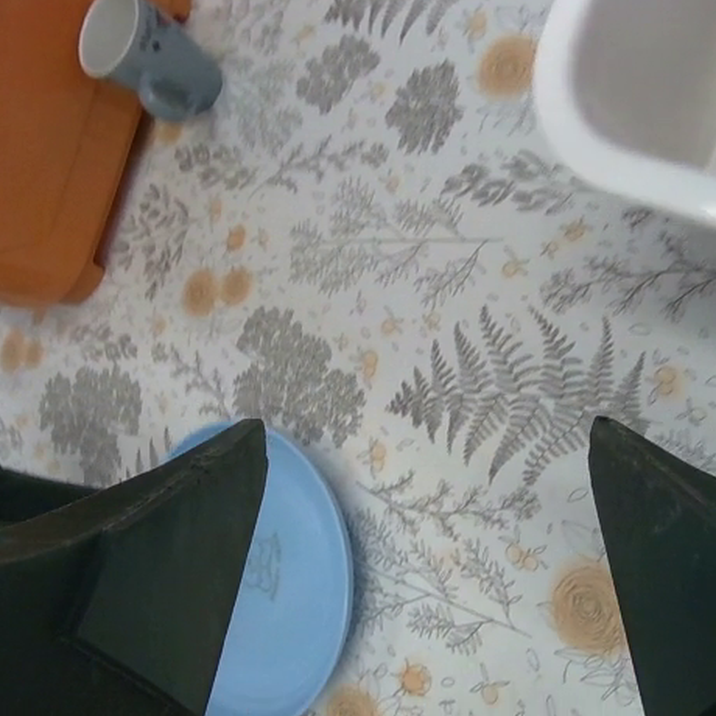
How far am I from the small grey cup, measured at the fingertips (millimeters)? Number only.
425
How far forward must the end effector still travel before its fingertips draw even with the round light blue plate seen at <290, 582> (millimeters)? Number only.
60
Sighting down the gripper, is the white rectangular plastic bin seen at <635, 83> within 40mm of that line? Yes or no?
no
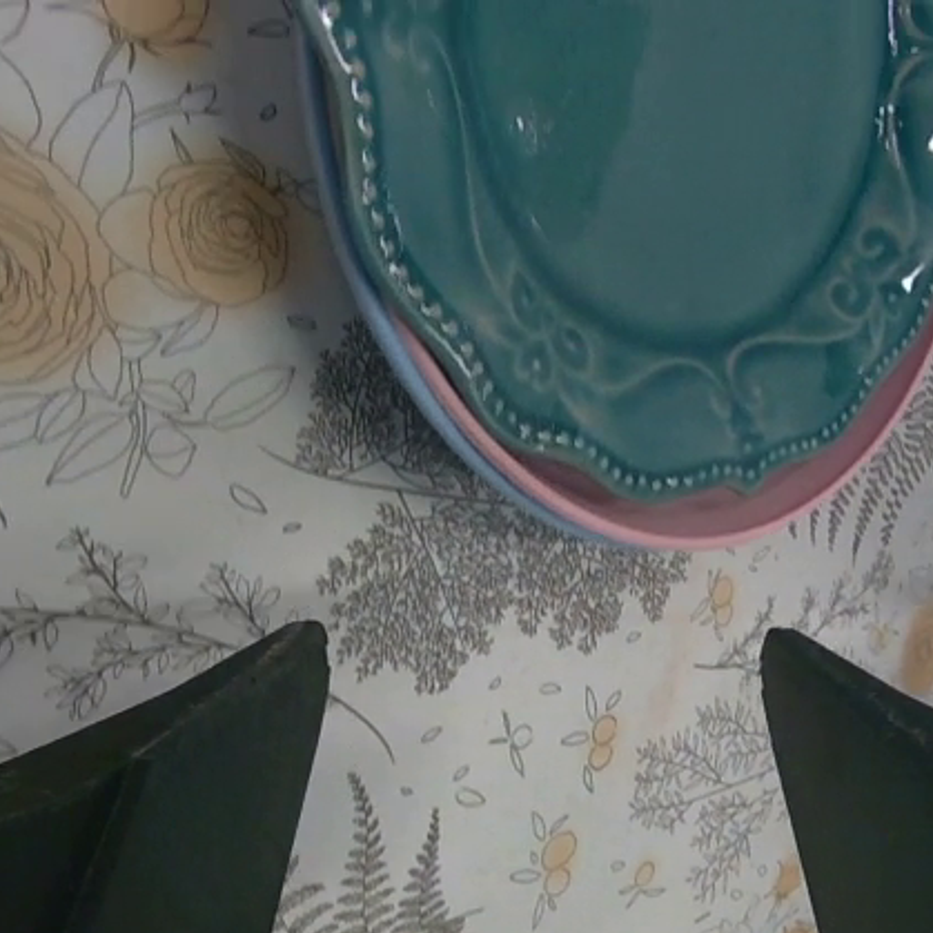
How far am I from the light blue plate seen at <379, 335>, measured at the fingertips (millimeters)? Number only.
62
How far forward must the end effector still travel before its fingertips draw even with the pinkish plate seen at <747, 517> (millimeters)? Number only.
65
